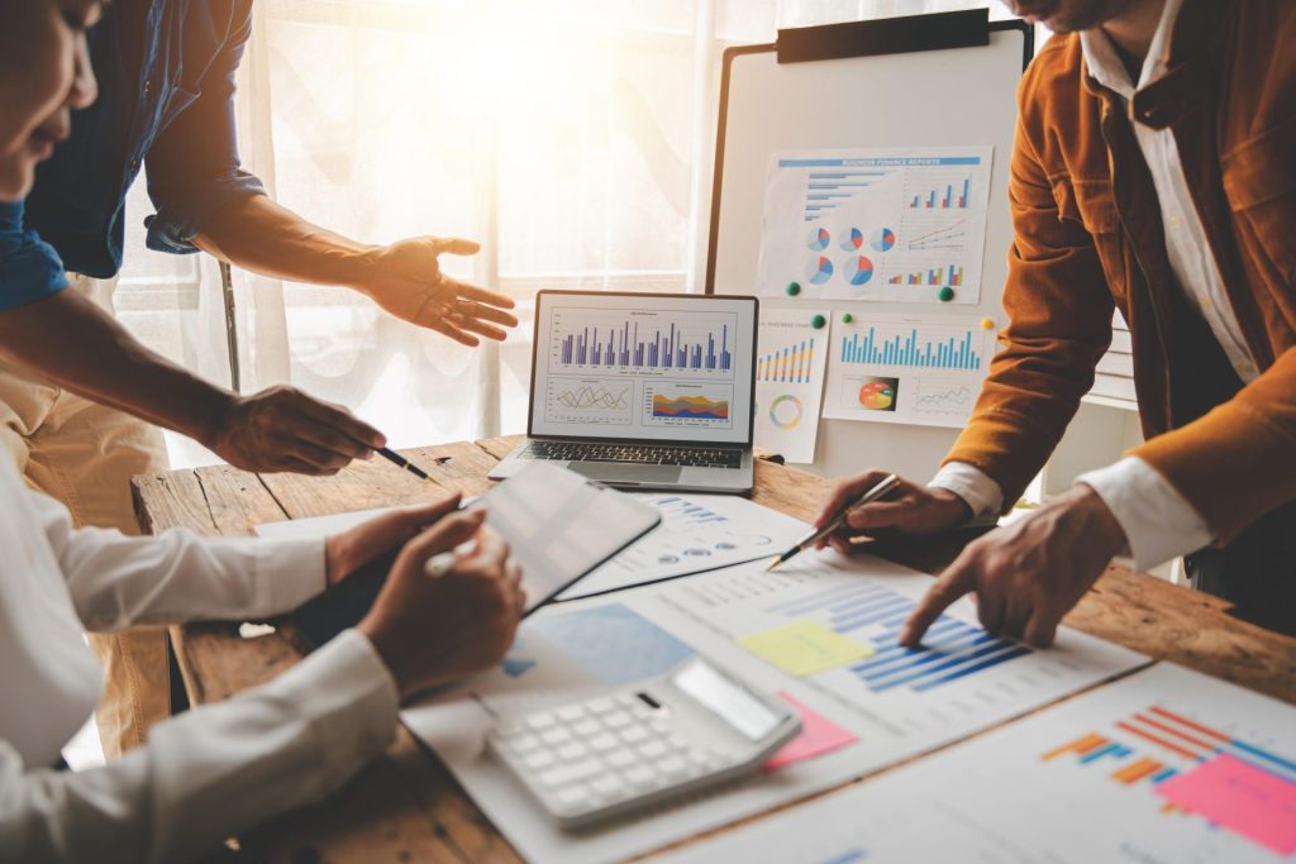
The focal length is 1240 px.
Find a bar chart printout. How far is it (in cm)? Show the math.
Position in the image: (908, 368)
Edge pixels: (828, 376), (989, 362)
Span in pixels = sqrt((989 - 828)^2 + (376 - 362)^2) = 162 px
Real span: about 23.4 cm
Distance from the camera = focal length * real span / span in pixels = 1240 * 23.4 / 162 = 179.1 cm
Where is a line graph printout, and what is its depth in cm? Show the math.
Position in the image: (876, 224)
Edge pixels: (762, 229), (985, 219)
Span in pixels = sqrt((985 - 762)^2 + (229 - 219)^2) = 223 px
Real span: about 32.2 cm
Distance from the camera = focal length * real span / span in pixels = 1240 * 32.2 / 223 = 179.0 cm
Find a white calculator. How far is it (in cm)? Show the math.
Position in the image: (642, 743)
Edge pixels: (509, 768), (795, 714)
Span in pixels = sqrt((795 - 509)^2 + (768 - 714)^2) = 291 px
Real span: about 17.3 cm
Distance from the camera = focal length * real span / span in pixels = 1240 * 17.3 / 291 = 73.7 cm
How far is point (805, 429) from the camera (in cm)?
183.9
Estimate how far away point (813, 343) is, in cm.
182.9
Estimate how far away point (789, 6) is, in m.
2.115
